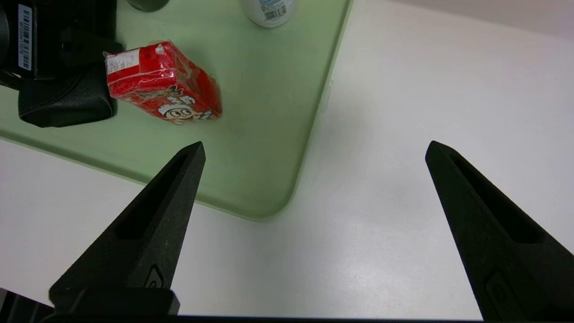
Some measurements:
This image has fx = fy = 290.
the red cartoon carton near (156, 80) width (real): 3.1 in
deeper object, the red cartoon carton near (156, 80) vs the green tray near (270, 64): the green tray
